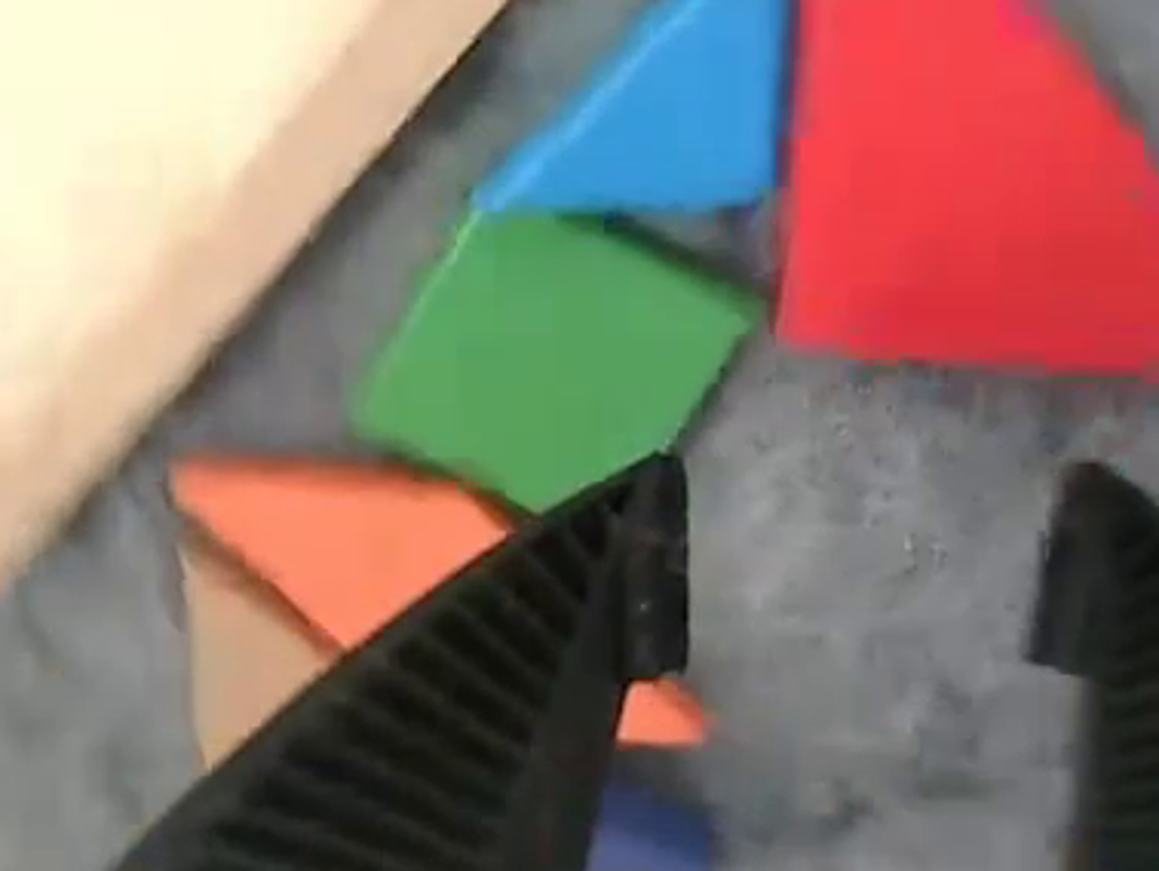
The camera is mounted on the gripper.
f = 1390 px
> Would tapping the red triangle at pixel (x=979, y=210) from the right move it closer to the middle of the image?
yes
> If you scatter-plot the objects' pixel coordinates on matplotlib's default y-up axes without inverting them, which of the green square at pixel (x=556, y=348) or the blue triangle at pixel (x=673, y=124) is plotted lower?
the blue triangle
> To line the green square up vertically with the red triangle at pixel (x=979, y=210) in the picture, must the green square slide to the left?
no
> If pixel rows were numbered from the bottom of the photo upward, which of the green square or the red triangle at pixel (x=979, y=210) would sit on a higher-numbered row?
the red triangle
